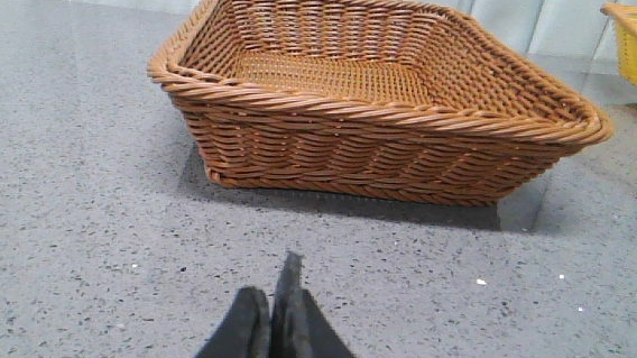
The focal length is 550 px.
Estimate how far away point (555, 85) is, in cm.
33.9
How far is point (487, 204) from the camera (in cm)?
32.5
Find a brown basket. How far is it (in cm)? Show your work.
Position in the image: (455, 124)
Endpoints: (154, 80), (603, 114)
Size in pixels = sqrt((603 - 154)**2 + (114 - 80)**2) = 450 px
True size ~ 23.0 cm
Distance = focal length * true size / size in pixels = 550 * 23.0 / 450 = 28.1 cm
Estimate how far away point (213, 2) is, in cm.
45.8
